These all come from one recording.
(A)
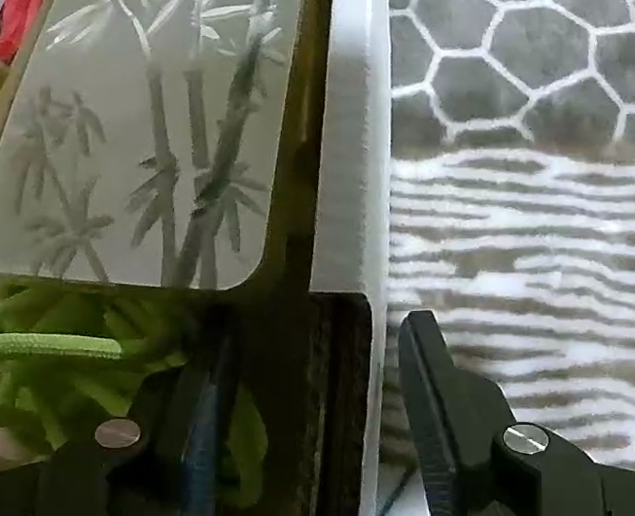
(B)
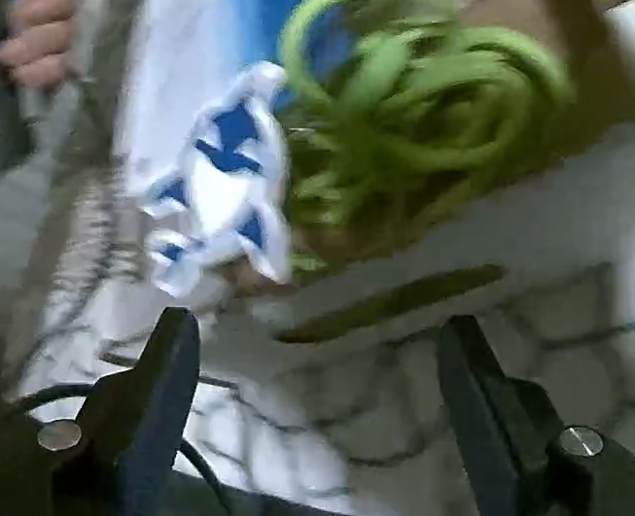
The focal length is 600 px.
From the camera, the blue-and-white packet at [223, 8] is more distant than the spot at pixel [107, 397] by one hundred thirteen millimetres.
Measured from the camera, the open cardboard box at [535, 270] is one hundred fifty-four millimetres away.
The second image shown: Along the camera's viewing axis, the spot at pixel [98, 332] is three hundred twenty-four millimetres out.
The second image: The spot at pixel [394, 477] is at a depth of one hundred seventy-five millimetres.
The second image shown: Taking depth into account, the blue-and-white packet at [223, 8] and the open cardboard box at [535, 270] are one hundred forty-three millimetres apart.
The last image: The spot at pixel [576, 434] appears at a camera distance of seventy-nine millimetres.
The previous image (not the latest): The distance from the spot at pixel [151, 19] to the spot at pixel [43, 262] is sixty-four millimetres.
